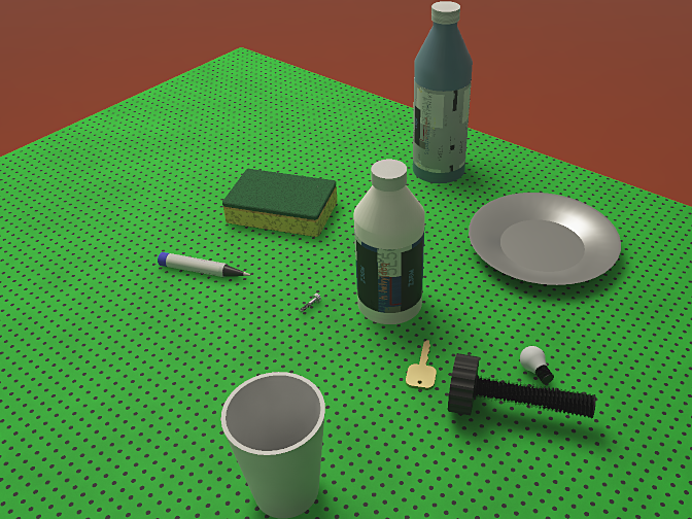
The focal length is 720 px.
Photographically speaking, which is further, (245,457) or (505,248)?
(505,248)

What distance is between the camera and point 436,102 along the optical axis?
2.596ft

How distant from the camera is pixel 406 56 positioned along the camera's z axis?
2.848 metres

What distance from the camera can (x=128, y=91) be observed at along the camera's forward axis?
8.844 ft

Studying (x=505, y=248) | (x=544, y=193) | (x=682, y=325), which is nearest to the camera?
(x=682, y=325)

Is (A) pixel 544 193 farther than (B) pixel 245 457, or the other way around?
(A) pixel 544 193

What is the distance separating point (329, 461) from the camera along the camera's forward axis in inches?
22.35

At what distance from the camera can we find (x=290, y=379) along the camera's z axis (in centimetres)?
51.6

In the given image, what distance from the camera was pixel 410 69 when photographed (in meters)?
2.755

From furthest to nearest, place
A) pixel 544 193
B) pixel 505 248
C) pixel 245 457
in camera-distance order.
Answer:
pixel 544 193 → pixel 505 248 → pixel 245 457

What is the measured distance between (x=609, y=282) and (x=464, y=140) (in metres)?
0.240

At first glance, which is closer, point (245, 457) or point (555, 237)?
point (245, 457)

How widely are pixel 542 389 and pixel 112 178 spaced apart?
581 millimetres

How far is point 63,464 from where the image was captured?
22.80 inches

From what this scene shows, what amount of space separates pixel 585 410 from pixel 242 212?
0.417m

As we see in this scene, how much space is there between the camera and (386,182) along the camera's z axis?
0.598 metres

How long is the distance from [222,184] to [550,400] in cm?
48.0

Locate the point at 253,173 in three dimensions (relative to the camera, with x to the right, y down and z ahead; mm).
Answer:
(-105, -99, 836)

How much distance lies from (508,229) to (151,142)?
1.571 ft

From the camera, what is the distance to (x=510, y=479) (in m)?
0.547

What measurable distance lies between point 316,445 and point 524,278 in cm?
30.3

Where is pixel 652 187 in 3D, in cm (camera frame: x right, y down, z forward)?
(90.4, -21.1, 209.2)

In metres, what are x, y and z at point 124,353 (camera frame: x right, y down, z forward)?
(-0.201, 0.085, 0.668)
